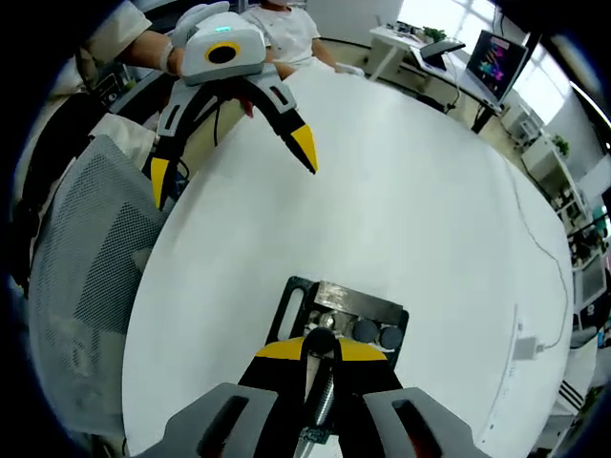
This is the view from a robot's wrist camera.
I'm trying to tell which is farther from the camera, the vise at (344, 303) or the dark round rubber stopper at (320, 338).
Probably the vise.
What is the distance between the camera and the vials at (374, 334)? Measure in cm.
About 13.3 centimeters.
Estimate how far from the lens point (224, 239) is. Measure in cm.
Approximately 21.3 centimeters.
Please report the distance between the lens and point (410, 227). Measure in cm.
24.0 centimeters from the camera.
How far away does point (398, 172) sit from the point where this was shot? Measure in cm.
About 27.1 centimeters.
